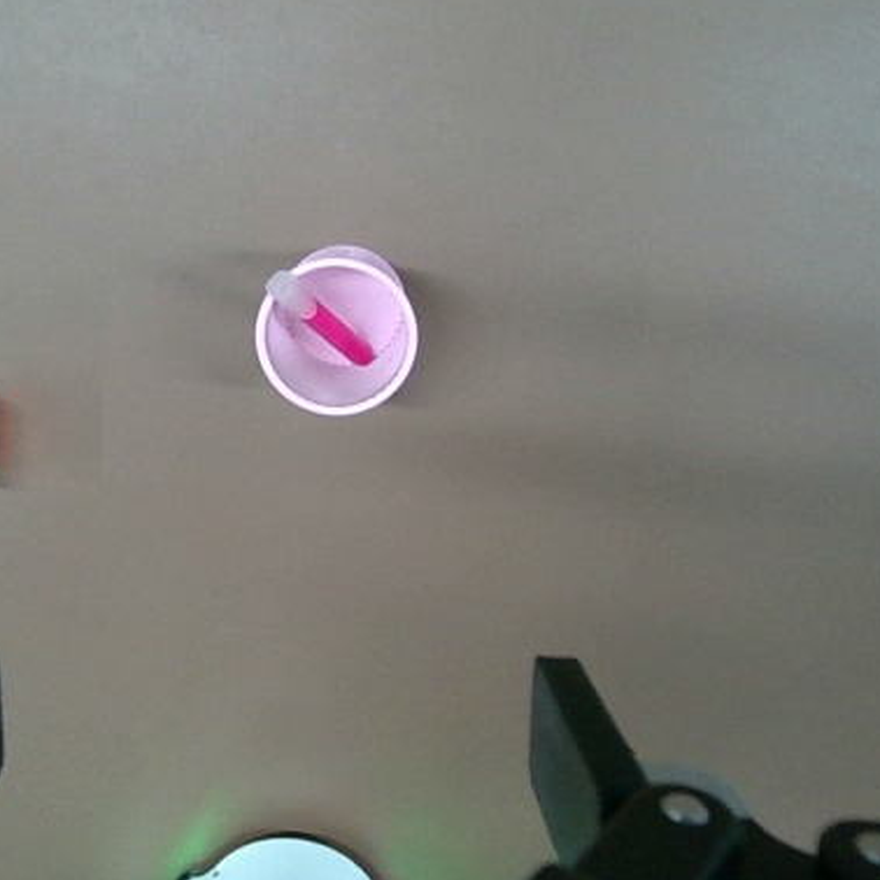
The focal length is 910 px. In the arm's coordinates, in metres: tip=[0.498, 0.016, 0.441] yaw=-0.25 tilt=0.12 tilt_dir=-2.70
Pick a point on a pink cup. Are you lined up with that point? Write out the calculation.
Pink cup: at (392, 366)
Going straight down, the gripper lands at: (370, 355)
Gap right in the image ~ 0.015 m
Gap up in the image ~ 0.003 m
Image right, in the arm's axes = (cos(yaw), sin(yaw)) = (cos(-0.25), sin(-0.25)) = (0.969, -0.247)
Image up, in the arm's axes = (-sin(yaw), cos(yaw)) = (0.247, 0.969)
Move = gap right * image right + gap up * image up = 0.015 * (0.969, -0.247) + 0.003 * (0.247, 0.969) = (0.015, -0.001) m
Goal = tip + move = (0.498, 0.016) + (0.015, -0.001) = (0.513, 0.015) m
Distance to move = sqrt(0.015**2 + (-0.001)**2) = 0.015 m
Lined up (within 0.02 m)? 0.015 < 0.02, so yes
